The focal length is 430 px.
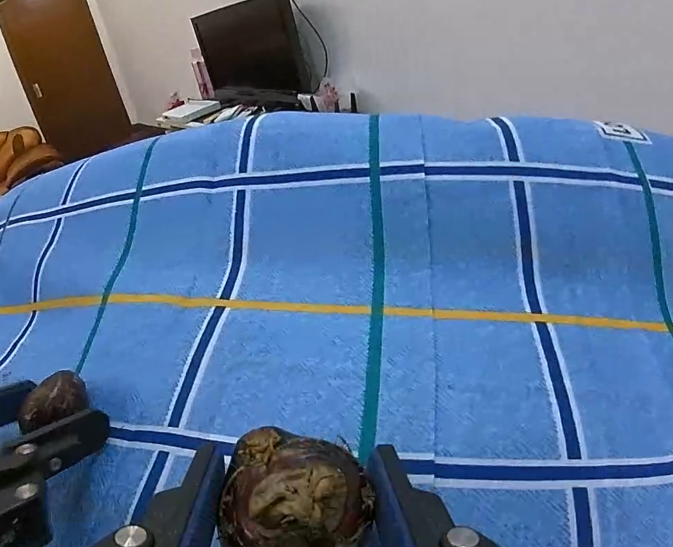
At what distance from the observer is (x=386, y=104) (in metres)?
1.470

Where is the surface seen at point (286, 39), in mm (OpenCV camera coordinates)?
(-168, -923, 1464)

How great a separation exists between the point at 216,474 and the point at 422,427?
7.6 centimetres

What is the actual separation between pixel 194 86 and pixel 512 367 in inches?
111.50

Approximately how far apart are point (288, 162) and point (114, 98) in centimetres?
436.8

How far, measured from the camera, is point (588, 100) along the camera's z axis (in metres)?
0.909

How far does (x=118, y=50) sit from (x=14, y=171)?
1462 millimetres

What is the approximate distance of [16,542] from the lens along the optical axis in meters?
0.072

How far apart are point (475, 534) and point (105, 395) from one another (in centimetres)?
17.1

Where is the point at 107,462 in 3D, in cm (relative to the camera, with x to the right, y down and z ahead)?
(-9.4, 7.5, 14.2)

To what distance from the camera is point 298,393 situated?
16.0 centimetres

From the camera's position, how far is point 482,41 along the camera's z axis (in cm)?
105.4

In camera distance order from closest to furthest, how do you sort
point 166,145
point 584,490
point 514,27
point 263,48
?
point 584,490 < point 166,145 < point 514,27 < point 263,48

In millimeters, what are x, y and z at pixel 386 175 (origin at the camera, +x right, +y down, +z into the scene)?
(27, -52, 219)

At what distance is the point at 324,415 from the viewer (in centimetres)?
15.1

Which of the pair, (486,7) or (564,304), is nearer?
(564,304)

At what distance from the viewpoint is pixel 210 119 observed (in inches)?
73.99

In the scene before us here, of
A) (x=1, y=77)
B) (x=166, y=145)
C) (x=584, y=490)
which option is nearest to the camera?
(x=584, y=490)

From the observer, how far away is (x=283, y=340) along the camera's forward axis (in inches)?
7.25

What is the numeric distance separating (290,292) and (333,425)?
8.0 centimetres

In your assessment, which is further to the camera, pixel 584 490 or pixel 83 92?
pixel 83 92

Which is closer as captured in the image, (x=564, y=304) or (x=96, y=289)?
(x=564, y=304)

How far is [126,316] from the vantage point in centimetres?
21.1
